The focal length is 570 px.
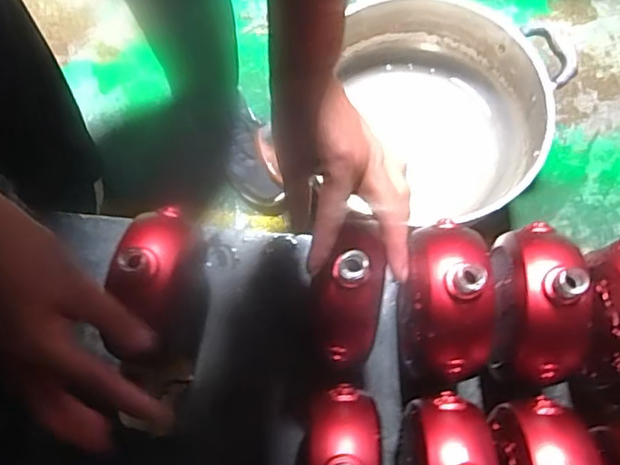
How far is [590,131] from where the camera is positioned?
973 mm

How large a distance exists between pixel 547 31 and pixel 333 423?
61.6cm

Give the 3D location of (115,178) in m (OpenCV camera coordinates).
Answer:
(-0.318, -0.085, 0.939)

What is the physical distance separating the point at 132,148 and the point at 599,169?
0.758 m

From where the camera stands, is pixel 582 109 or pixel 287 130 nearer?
pixel 287 130

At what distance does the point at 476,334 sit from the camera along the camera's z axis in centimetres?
46.5

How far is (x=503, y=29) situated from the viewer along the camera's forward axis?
0.807m

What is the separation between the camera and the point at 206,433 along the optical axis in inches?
21.65

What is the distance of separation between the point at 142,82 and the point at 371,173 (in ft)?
2.271

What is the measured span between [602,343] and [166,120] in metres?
0.732

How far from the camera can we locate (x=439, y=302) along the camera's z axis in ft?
1.502

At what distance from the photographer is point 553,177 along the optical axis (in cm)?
94.5

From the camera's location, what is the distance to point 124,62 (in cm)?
100.2

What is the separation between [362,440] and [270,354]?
6.69 inches

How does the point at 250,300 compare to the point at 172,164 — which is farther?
the point at 172,164

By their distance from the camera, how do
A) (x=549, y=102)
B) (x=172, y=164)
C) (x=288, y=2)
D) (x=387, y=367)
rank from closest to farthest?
(x=288, y=2) → (x=387, y=367) → (x=549, y=102) → (x=172, y=164)

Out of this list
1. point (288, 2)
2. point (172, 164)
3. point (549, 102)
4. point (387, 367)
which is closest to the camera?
point (288, 2)

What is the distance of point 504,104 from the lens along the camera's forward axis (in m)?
0.852

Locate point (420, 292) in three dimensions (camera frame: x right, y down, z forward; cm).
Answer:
(9.1, 5.2, 48.0)

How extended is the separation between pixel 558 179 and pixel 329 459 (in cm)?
69.3

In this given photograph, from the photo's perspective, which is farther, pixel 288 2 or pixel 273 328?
pixel 273 328

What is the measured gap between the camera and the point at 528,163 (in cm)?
77.3

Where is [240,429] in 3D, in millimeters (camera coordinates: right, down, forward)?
(-70, 197, 551)
